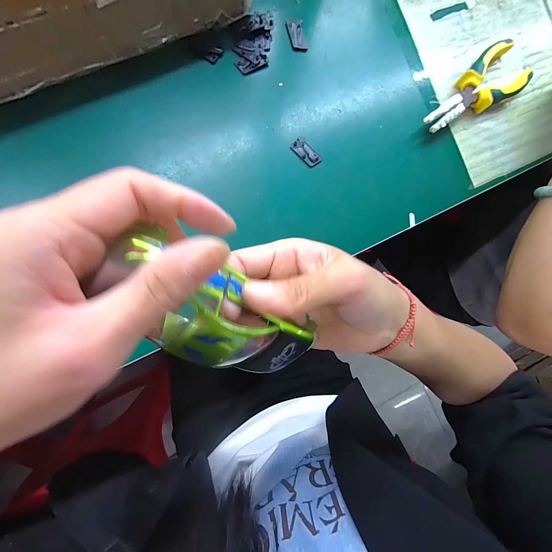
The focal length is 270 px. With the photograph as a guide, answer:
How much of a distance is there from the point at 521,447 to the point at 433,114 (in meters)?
0.325

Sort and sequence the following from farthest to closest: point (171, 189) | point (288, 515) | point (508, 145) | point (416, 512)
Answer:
point (508, 145)
point (288, 515)
point (416, 512)
point (171, 189)

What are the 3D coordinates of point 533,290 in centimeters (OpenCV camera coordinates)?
(29.9, 1.7, 30.9)

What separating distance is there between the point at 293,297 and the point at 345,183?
0.207 meters

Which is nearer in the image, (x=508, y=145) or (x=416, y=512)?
(x=416, y=512)

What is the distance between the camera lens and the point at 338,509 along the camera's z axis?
0.221 meters

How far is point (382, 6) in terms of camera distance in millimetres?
311

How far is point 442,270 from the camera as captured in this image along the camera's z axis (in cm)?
51.4

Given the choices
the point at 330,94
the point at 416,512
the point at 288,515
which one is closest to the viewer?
the point at 416,512

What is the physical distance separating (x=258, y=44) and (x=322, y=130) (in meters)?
0.109

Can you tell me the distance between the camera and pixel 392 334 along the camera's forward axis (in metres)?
0.191

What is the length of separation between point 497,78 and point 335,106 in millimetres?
216

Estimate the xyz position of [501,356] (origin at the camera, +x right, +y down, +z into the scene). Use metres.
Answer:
(0.223, 0.079, 0.263)

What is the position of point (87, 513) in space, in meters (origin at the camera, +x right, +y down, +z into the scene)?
(-0.316, 0.399, 0.447)

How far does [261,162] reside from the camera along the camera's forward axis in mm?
280

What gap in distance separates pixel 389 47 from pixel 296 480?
49.1 centimetres

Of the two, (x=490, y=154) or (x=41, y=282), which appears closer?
(x=41, y=282)

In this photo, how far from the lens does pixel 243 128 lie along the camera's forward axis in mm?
280

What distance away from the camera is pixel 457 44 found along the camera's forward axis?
323mm

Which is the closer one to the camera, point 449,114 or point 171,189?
point 171,189

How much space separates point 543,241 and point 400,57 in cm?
27.0

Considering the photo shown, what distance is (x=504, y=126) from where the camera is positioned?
1.084 feet

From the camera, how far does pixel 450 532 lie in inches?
6.08
